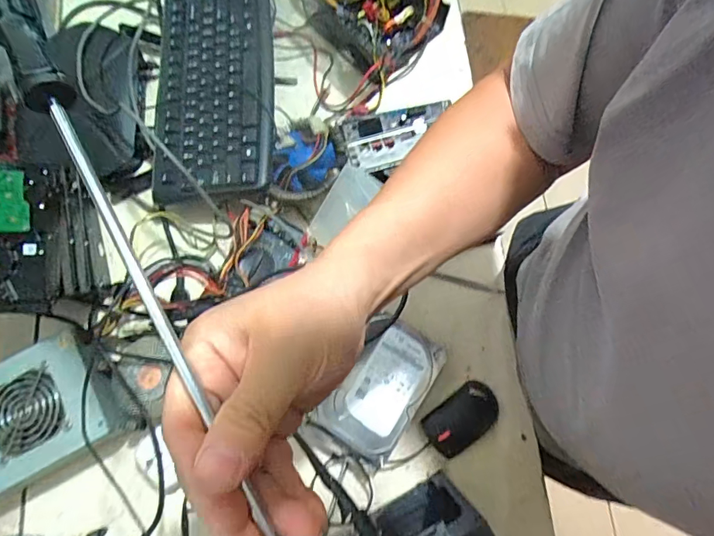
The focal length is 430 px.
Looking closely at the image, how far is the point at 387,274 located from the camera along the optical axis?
0.244 meters

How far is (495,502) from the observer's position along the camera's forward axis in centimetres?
50.0

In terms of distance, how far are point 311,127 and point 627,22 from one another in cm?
37.4

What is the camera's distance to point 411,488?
1.652 ft

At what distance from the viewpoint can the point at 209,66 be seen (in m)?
0.537

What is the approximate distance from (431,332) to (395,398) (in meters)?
0.095

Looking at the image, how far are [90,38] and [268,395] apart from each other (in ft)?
1.831

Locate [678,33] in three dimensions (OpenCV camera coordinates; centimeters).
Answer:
(13.5, -9.8, 18.3)

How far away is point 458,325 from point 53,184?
18.31 inches

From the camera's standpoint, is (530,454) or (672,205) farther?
(530,454)

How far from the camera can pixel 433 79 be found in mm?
623

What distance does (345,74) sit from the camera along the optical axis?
62.7 centimetres

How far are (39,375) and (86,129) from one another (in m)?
0.276

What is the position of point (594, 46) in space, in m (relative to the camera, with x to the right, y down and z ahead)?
(0.127, -0.119, 0.233)

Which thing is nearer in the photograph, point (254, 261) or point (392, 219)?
point (392, 219)

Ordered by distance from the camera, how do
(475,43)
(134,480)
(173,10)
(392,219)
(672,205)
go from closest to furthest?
(672,205), (392,219), (134,480), (173,10), (475,43)

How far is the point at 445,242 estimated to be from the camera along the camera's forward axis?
27.6 centimetres

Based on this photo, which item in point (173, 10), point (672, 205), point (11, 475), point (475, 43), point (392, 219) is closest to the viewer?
point (672, 205)

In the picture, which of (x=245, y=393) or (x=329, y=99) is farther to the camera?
(x=329, y=99)

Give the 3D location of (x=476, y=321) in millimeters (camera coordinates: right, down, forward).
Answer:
(150, 67, 544)

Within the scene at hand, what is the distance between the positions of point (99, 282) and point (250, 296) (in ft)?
1.284

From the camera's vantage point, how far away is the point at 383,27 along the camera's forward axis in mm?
604

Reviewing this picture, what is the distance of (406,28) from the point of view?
623mm
